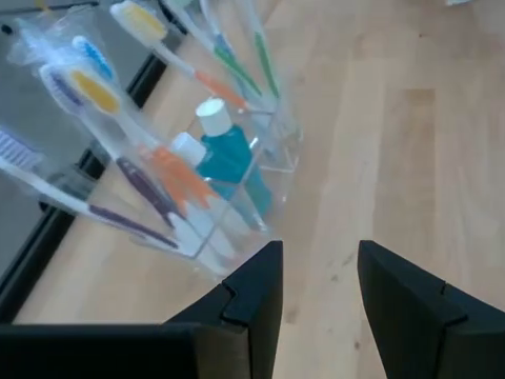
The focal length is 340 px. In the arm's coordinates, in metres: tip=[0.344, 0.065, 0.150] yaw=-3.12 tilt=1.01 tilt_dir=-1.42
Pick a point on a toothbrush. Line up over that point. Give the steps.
Toothbrush: at (69, 101)
Going straight down, the gripper lands at: (347, 355)
Gap right in the image ≈ -0.133 m
Gap up in the image ≈ 0.102 m
Image right, in the arm's axes = (cos(yaw), sin(yaw)) = (cos(-3.12), sin(-3.12)) = (-1.000, -0.022)
Image up, in the arm's axes = (-sin(yaw), cos(yaw)) = (0.022, -1.000)
Move = gap right * image right + gap up * image up = -0.133 * (-1.000, -0.022) + 0.102 * (0.022, -1.000) = (0.135, -0.099) m
Goal = tip + move = (0.344, 0.065) + (0.135, -0.099) = (0.479, -0.034) m
Length of the move = sqrt(0.135^2 + (-0.099)^2) = 0.167 m
Lined up already (within 0.02 m)? 0.167 >= 0.02, so no
